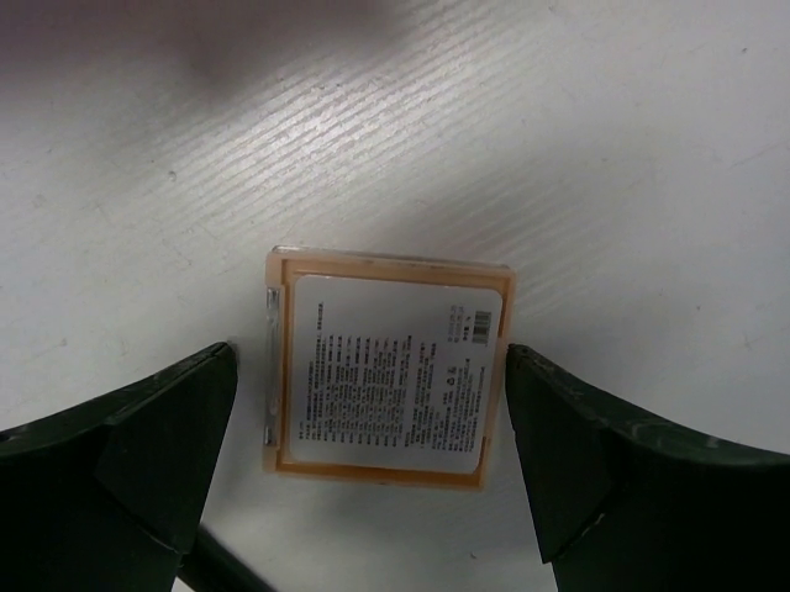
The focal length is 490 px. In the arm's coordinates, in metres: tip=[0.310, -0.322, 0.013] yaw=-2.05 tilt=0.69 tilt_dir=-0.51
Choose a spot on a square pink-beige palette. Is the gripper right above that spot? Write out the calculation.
Square pink-beige palette: pixel (390, 378)
Where the gripper would land: (368, 355)
Offset right in the image: about 0.006 m
Offset up in the image: about -0.006 m
Image right, in the arm's axes = (cos(yaw), sin(yaw)) = (cos(-2.05), sin(-2.05)) = (-0.461, -0.887)
Image up, in the arm's axes = (-sin(yaw), cos(yaw)) = (0.887, -0.461)
Move = offset right * image right + offset up * image up = 0.006 * (-0.461, -0.887) + (-0.006) * (0.887, -0.461) = (-0.008, -0.003) m
Goal = tip + move = (0.310, -0.322) + (-0.008, -0.003) = (0.302, -0.325) m
Distance to move = sqrt((-0.008)^2 + (-0.003)^2) = 0.009 m
Lined up (within 0.02 m)? 0.009 < 0.02, so yes
